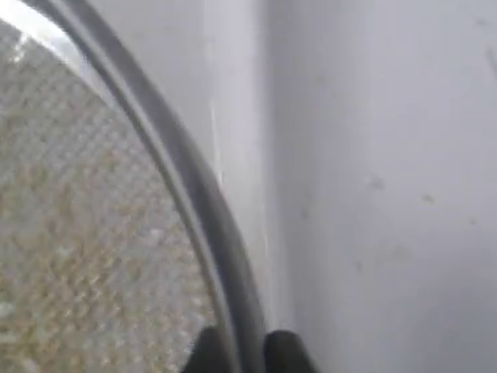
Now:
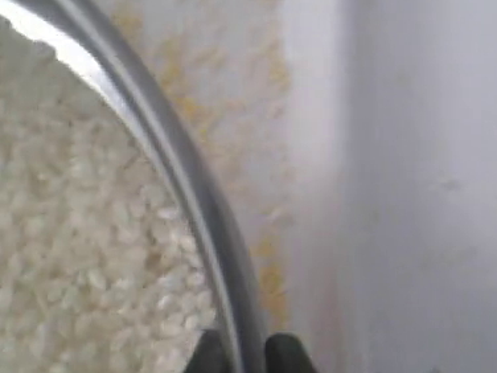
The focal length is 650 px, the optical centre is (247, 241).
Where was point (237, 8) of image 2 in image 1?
[158, 12]
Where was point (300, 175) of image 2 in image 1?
[223, 177]
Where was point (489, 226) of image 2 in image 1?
[410, 226]
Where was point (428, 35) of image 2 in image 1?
[347, 36]
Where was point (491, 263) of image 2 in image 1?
[412, 263]
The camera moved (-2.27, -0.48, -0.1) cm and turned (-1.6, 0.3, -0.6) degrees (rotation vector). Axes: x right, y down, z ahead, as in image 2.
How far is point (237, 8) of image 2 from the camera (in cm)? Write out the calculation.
Same point in image 1: (158, 12)
Lens distortion: small
Without the rotation = (158, 12) rotated by (1.6, -0.3, 0.6) degrees = (156, -10)
Shift in x = 156 - 237 = -81 px
Pixels from centre = 156 - 247 = -91 px
Depth = (focal length × move right - pixels from centre × move ahead) / shift = (650 × (-2.27) - (-91) × (-0.1)) / (-81) = (-1475.5 - 9.1) / (-81) = -1484.6 / (-81) = 18.3 cm
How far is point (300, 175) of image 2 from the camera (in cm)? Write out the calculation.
Same point in image 1: (223, 177)
Lens distortion: small
Without the rotation = (223, 177) rotated by (1.6, -0.3, 0.6) degrees = (220, 158)
Shift in x = 220 - 300 = -80 px
Pixels from centre = 220 - 247 = -27 px
Depth = (focal length × move right - pixels from centre × move ahead) / shift = (650 × (-2.27) - (-27) × (-0.1)) / (-80) = (-1475.5 - 2.7) / (-80) = -1478.2 / (-80) = 18.5 cm
